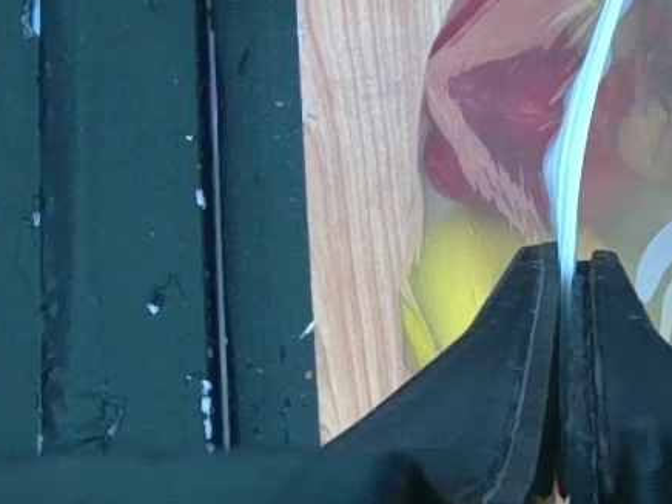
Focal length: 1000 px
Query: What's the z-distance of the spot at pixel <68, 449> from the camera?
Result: 16.0 in
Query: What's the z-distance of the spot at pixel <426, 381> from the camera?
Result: 3.8 in
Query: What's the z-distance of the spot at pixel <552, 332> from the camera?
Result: 4.2 in
